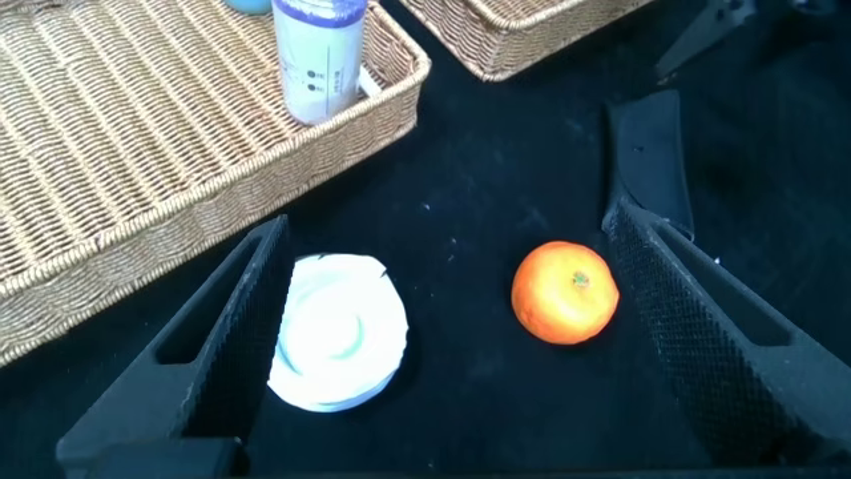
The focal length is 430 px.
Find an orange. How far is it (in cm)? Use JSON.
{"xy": [565, 294], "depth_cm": 29.6}
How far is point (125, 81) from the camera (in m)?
0.362
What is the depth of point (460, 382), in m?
0.304
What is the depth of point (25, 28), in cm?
36.9
